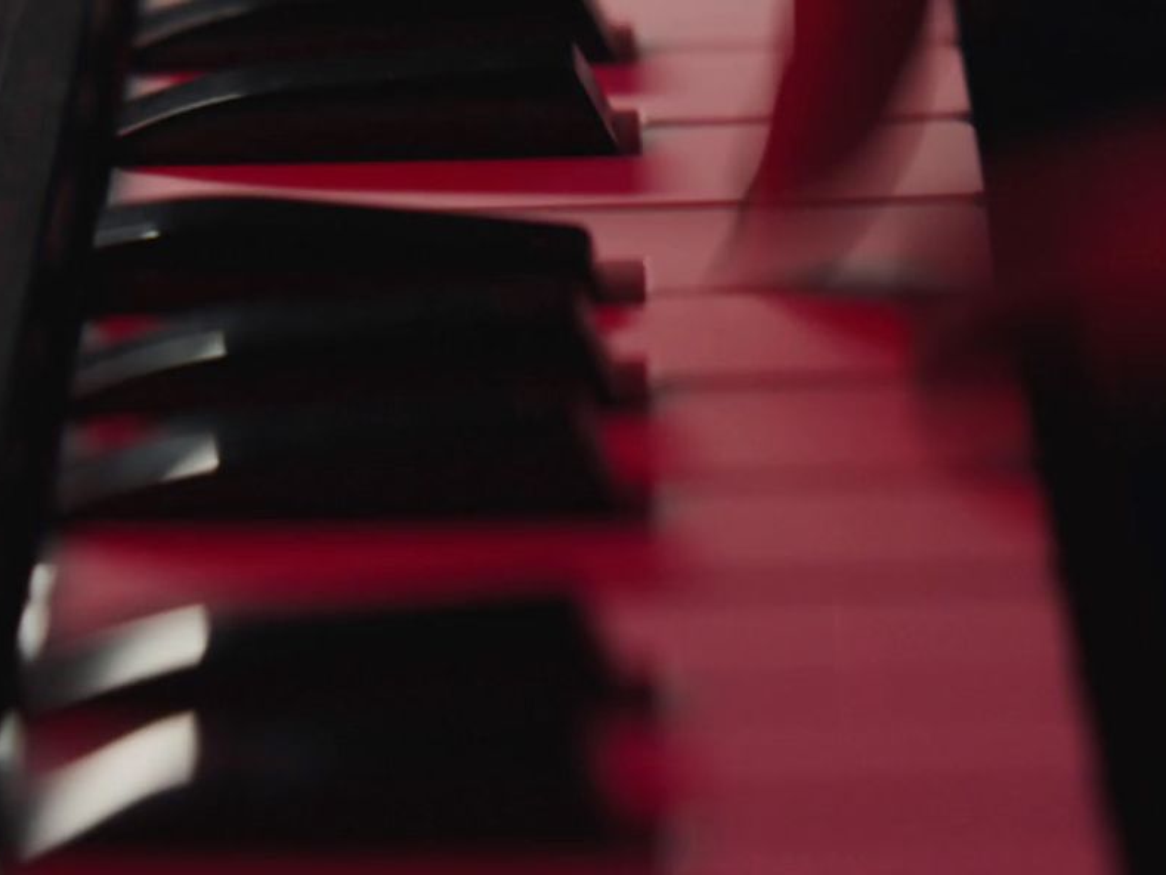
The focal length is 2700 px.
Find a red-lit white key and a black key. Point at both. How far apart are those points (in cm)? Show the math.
Red-lit white key: at (587, 178), depth ≈ 44.1 cm
Black key: at (367, 724), depth ≈ 35.1 cm
Offset in the image plane ≈ 8.2 cm
Depth offset = 44.1 - 35.1 = 9.0 cm
Straight-line distance = √(offset in the image plane² + depth offset²) = √(8.2² + 9.0²) = 12.2 cm
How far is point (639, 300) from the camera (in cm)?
42.3
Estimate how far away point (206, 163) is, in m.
0.440
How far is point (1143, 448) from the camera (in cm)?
41.3
